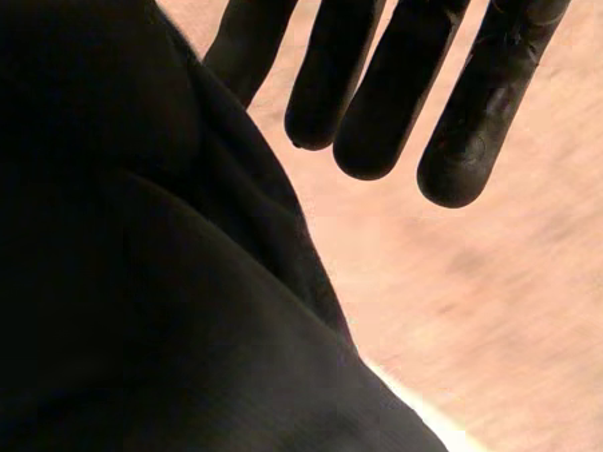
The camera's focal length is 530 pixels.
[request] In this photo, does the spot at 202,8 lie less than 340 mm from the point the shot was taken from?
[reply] no
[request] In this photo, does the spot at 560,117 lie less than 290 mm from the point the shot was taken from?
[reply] no
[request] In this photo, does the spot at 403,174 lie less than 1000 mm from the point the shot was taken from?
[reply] yes
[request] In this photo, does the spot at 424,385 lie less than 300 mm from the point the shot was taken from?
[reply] no
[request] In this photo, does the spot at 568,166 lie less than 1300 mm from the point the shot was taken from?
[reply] yes
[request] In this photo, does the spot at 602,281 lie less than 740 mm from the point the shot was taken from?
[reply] yes
